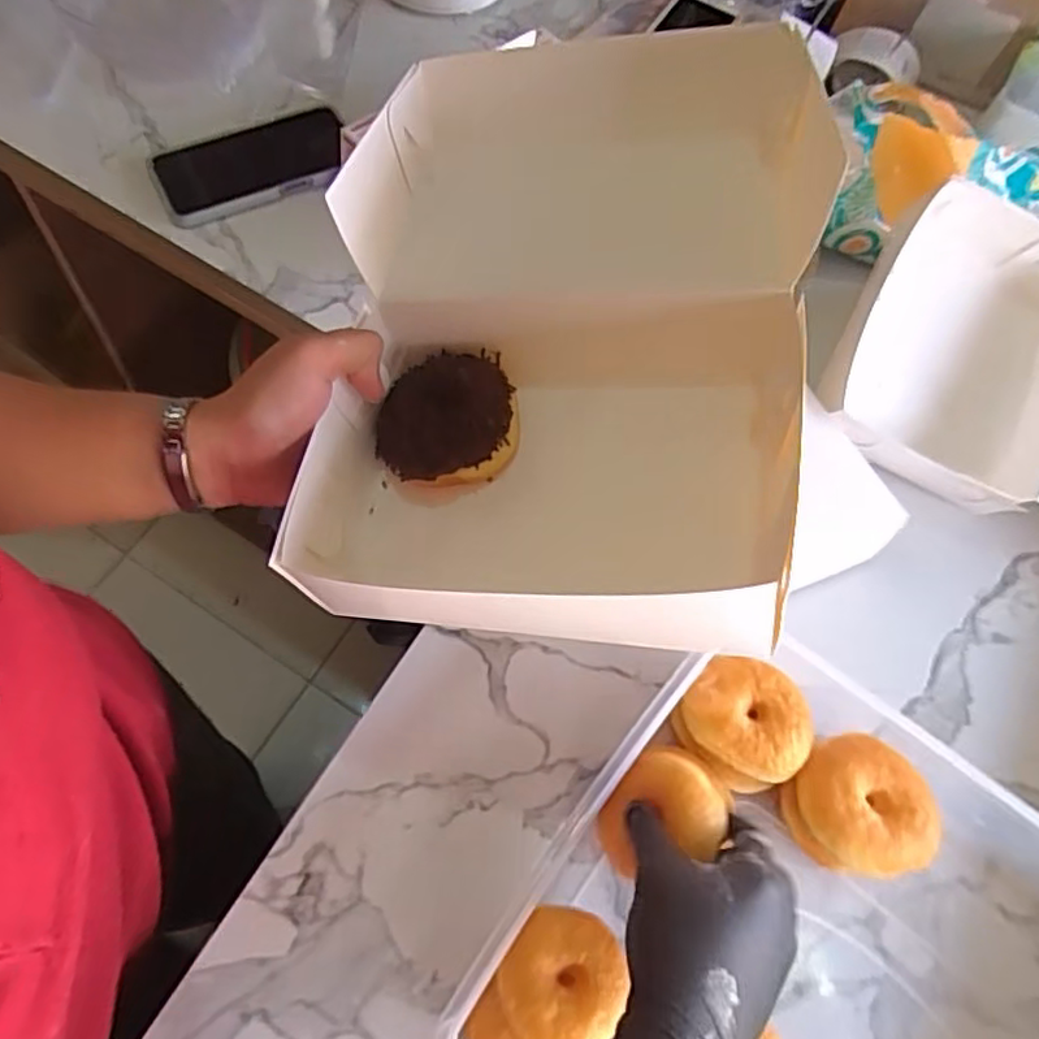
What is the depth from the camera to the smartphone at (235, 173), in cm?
64.3
